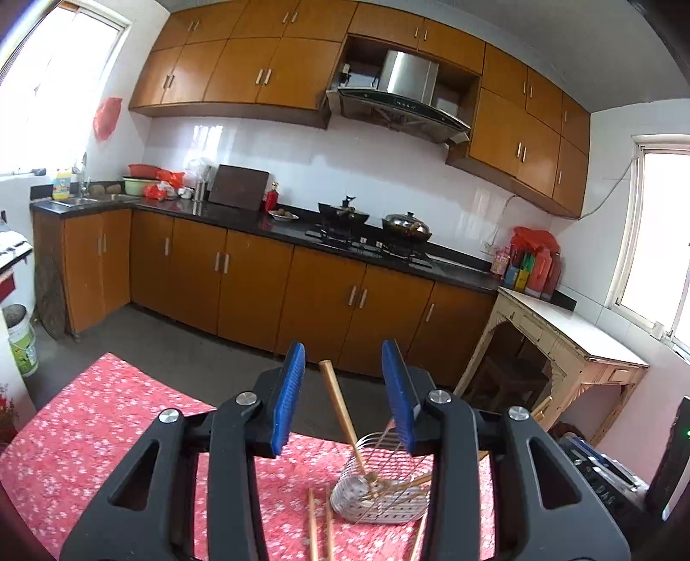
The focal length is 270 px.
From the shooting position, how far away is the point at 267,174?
1.712 meters

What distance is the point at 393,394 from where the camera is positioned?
0.301 feet

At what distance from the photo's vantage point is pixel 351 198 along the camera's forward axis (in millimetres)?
1461

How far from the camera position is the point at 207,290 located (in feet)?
4.570

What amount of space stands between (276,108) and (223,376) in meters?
1.563

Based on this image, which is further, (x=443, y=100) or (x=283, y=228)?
(x=443, y=100)

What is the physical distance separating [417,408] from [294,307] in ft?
4.502

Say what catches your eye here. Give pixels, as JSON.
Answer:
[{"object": "cream side table", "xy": [574, 345]}, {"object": "metal wire utensil basket", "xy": [380, 496]}, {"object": "red floral tablecloth", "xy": [99, 436]}]

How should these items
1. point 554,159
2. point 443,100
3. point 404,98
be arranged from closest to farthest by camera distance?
1. point 404,98
2. point 554,159
3. point 443,100

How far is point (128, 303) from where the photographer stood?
1430mm

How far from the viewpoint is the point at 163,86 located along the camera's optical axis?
1.188 metres

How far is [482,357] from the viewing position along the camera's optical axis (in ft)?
4.577

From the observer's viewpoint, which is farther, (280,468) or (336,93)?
(336,93)

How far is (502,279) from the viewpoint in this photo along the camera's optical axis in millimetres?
1781

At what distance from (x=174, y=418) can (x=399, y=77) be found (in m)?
1.789

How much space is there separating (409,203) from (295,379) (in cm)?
184.5

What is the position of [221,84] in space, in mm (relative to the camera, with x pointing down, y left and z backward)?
(-1246, 781, -1221)

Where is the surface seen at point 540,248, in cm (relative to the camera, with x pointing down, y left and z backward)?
(-23.0, -142.7, -154.8)
